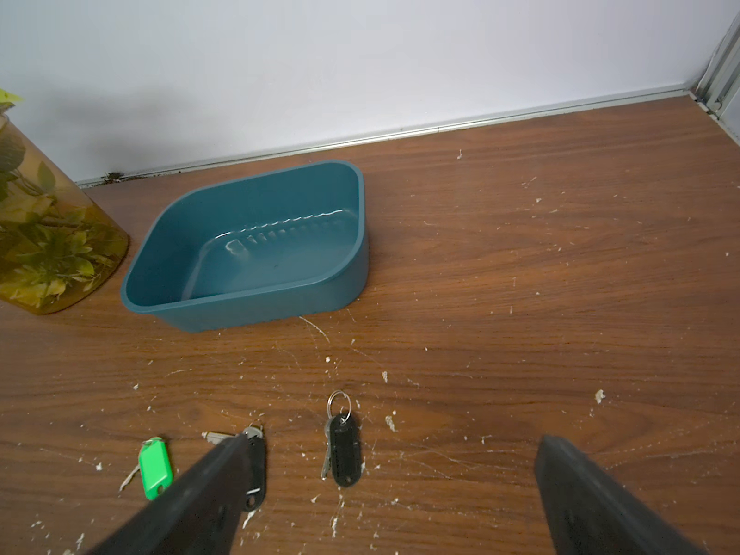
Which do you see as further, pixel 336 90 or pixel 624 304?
pixel 336 90

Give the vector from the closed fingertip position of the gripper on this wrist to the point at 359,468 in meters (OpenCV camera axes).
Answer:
(-0.011, 0.088, 0.148)

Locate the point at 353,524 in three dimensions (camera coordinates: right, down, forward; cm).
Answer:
(-1.2, 16.6, 22.5)

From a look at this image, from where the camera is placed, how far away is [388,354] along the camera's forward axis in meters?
0.295

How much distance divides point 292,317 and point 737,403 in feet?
1.218

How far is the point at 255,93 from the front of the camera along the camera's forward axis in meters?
0.485

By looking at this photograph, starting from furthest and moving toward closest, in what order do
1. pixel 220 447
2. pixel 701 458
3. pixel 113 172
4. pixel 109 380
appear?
pixel 113 172
pixel 109 380
pixel 701 458
pixel 220 447

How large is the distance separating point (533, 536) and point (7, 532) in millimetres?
433

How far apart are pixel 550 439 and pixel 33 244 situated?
54.5 cm

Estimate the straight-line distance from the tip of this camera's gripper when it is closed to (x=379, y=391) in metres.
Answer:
0.187

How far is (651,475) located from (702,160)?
13.90 inches

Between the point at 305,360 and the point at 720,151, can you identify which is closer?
the point at 305,360

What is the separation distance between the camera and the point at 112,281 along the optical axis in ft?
1.490

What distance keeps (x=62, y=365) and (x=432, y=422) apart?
1.444ft

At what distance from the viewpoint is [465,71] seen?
17.08 inches

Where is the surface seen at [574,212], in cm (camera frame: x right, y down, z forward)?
(23.0, -6.8, 34.5)

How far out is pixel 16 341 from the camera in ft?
1.401

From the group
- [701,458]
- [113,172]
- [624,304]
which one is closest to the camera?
[701,458]

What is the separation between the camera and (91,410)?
33.4 cm

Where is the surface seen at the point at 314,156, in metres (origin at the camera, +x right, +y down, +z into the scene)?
(-0.094, -0.195, 0.538)

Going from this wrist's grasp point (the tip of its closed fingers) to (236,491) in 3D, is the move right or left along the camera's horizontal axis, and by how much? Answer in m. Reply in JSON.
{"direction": "left", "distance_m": 0.042}

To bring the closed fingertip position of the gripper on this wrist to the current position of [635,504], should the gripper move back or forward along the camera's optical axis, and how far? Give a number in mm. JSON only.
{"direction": "back", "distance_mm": 30}

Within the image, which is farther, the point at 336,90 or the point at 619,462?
the point at 336,90

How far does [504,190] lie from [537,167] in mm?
60

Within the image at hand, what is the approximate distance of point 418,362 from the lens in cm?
28.4

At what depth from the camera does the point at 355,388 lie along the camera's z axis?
0.927 ft

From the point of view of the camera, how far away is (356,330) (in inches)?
12.46
